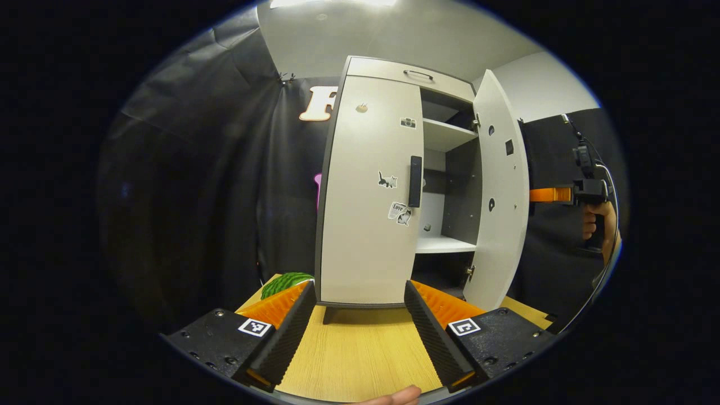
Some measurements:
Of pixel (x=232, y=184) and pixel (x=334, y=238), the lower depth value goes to pixel (x=334, y=238).
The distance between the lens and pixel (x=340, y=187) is 434 millimeters.
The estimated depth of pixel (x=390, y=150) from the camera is 445 millimeters.
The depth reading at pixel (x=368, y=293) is 459 millimeters.
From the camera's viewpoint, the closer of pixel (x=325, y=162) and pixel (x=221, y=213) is pixel (x=325, y=162).
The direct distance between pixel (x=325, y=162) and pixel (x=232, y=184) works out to 451 millimeters.
